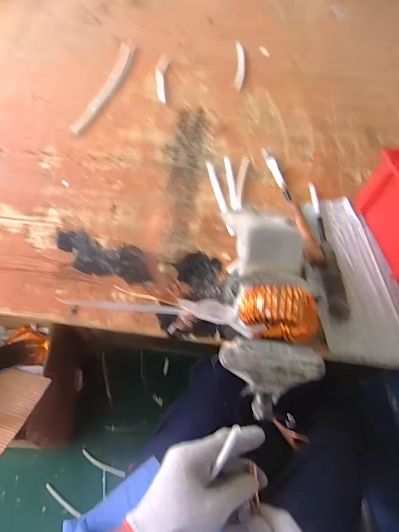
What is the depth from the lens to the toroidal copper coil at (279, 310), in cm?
36.0
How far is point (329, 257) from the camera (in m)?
0.563
